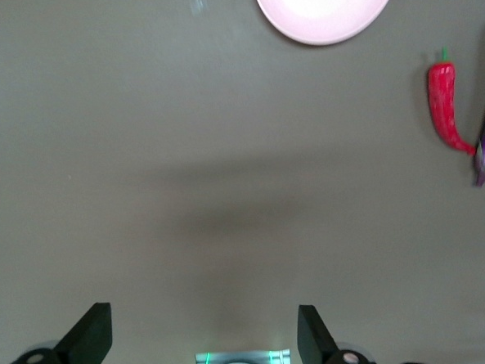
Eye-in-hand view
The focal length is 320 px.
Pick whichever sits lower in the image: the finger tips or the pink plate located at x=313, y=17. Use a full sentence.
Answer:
The finger tips are lower in the image.
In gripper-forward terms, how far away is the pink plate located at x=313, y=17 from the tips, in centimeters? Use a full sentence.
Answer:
The along-axis distance from the fingertips to the pink plate located at x=313, y=17 works out to 30.8 centimeters.
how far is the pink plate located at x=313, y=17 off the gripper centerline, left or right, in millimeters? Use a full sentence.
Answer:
The TCP must translate sideways to align with the pink plate located at x=313, y=17, by 134 millimeters right.
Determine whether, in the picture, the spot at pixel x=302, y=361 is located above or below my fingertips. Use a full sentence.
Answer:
In the picture, the spot at pixel x=302, y=361 is below the fingertips.
